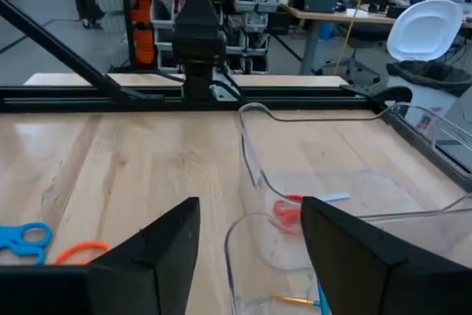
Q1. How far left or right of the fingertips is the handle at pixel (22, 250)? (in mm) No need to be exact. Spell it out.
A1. two hundred seven millimetres to the left

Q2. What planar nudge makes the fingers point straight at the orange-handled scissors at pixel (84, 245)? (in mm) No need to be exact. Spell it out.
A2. one hundred fifty-one millimetres to the left and one hundred twenty-seven millimetres down

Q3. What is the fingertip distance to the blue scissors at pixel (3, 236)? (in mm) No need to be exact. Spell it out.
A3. two hundred ninety-eight millimetres

